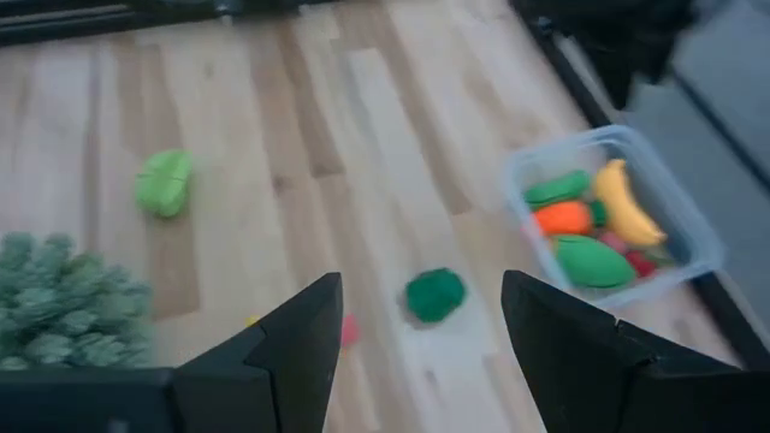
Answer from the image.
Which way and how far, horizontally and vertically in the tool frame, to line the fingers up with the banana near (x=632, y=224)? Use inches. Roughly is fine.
10 in to the right and 4 in down
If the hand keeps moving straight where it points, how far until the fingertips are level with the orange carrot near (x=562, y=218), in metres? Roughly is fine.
Roughly 0.28 m
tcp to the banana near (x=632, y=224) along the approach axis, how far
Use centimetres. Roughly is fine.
Roughly 28 cm
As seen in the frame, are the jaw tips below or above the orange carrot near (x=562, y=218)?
Below
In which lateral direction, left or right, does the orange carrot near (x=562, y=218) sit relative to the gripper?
Right
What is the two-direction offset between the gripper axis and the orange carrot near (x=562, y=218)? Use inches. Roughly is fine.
7 in to the right and 3 in down
